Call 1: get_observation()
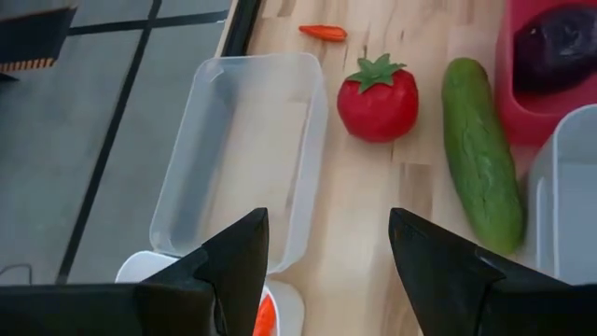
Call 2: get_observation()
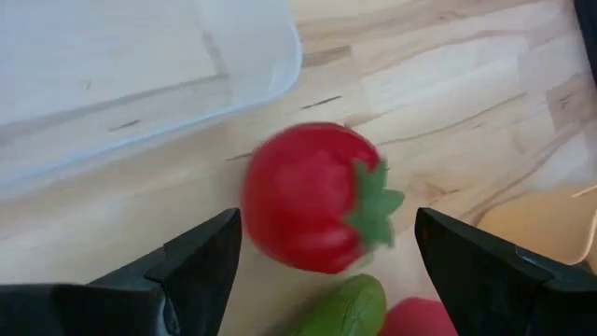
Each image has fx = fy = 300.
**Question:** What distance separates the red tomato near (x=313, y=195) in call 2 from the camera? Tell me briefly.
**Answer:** 11.5cm.

